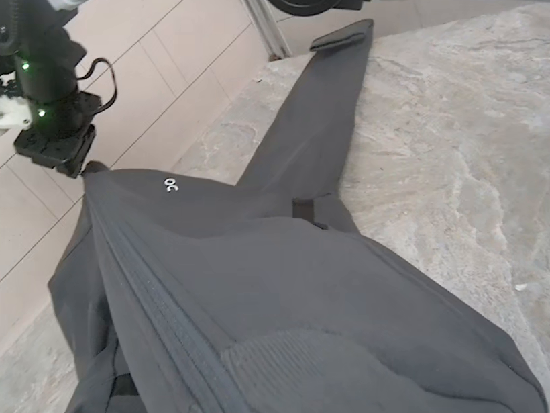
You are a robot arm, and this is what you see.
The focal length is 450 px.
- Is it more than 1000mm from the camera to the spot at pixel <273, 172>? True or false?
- False.
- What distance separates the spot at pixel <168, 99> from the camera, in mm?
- 824mm.
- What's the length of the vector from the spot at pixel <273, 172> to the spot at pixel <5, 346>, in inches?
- 19.7in.
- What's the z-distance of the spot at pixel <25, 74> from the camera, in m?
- 0.399m.
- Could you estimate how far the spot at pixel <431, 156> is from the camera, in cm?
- 47.1cm.
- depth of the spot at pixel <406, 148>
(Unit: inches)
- 19.6in.
